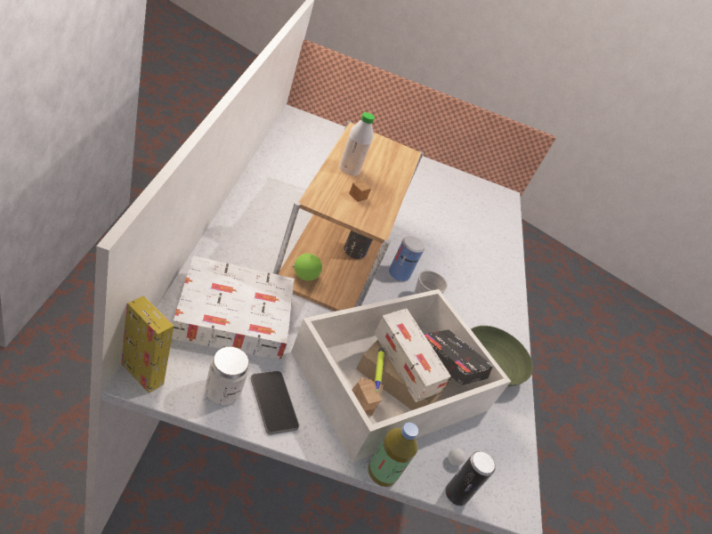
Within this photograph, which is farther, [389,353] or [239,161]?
[239,161]

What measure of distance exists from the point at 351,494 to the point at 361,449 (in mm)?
892

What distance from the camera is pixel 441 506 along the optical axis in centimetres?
125.3

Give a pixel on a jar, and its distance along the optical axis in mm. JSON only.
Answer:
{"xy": [227, 376], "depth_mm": 1203}

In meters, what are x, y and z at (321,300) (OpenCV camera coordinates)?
(-0.088, 0.086, 1.565)

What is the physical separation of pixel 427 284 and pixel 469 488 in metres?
0.628

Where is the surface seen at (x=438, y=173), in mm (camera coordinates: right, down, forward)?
(305, -348, 2258)

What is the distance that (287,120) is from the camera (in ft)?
7.209

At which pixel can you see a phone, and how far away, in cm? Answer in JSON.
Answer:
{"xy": [274, 402], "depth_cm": 130.1}

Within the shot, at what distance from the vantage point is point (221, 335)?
134.2 cm

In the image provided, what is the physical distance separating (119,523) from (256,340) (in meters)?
0.836

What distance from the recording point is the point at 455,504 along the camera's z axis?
4.133ft

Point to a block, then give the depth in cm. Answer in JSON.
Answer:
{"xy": [367, 394], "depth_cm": 128.9}

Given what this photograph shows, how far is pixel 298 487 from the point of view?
200.0 centimetres

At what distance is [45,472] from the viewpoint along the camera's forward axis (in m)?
1.791

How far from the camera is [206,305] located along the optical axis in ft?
4.488

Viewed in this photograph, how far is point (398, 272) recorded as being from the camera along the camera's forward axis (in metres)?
1.715

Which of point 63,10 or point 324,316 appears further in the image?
point 63,10

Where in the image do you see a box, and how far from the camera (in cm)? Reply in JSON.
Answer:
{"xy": [458, 358], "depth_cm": 140.9}

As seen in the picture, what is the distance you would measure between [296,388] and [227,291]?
278 millimetres

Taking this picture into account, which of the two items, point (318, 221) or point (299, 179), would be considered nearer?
point (318, 221)
